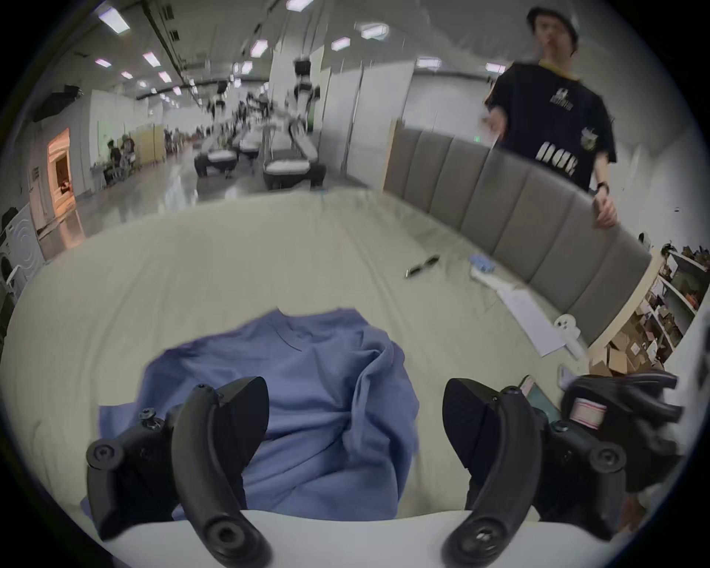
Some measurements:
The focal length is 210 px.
In three-dimensional space, how far apart are the point at (536, 339) and the point at (308, 273)?
Options: 0.94 meters | 1.70 meters | 0.52 meters
0.52 meters
Camera-to-point at (208, 296) range?
Options: 0.31 meters | 0.07 meters | 0.03 meters | 0.14 meters
0.31 meters
The point at (440, 161) is how far from the camera?
Options: 0.20 meters | 0.11 meters | 0.37 meters | 0.68 meters
0.68 meters
Which of the point at (308, 273) and the point at (328, 168) is the camera farther from?
Options: the point at (308, 273) | the point at (328, 168)
the point at (328, 168)
What's the camera depth reading for the point at (269, 342)?
Options: 0.57 meters | 0.12 meters | 0.26 meters | 0.06 meters
0.26 meters
Depth of the point at (241, 254) from the viewer?
Options: 0.41 meters | 0.04 meters | 0.09 meters | 0.19 meters
0.41 meters
For this image, is the point at (536, 339) less than 0.1 meters away from the camera?
Options: No | Yes
No
how far apart the point at (208, 296) and the point at (269, 342)
Options: 0.03 meters | 0.01 meters | 0.07 meters | 0.15 meters
0.15 meters
